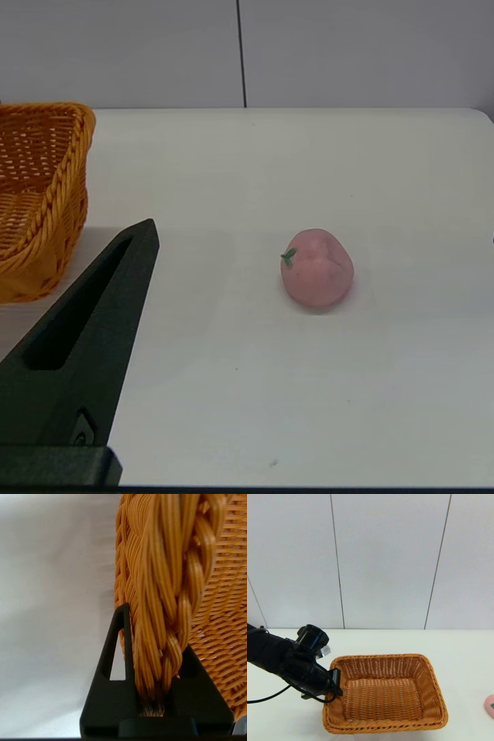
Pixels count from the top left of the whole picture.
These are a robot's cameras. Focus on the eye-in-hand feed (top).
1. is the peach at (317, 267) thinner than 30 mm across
No
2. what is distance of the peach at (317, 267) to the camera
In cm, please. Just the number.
44
